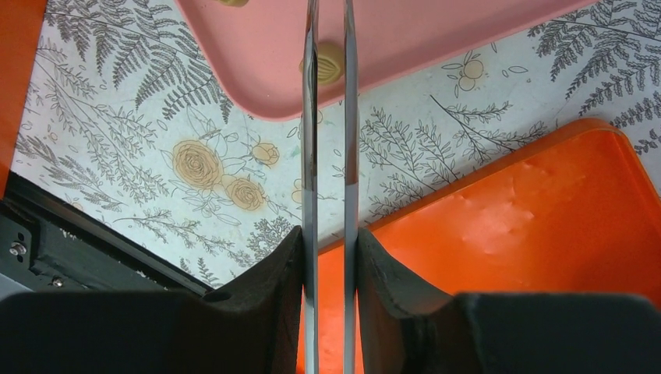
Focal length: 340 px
To tow the orange box near (21, 27) further from the centre of the photo, which side of it should the rope be tied to, left or right?
left
Which way should the camera pan to bring the orange box near (21, 27) to the middle of the frame: left or right?
left
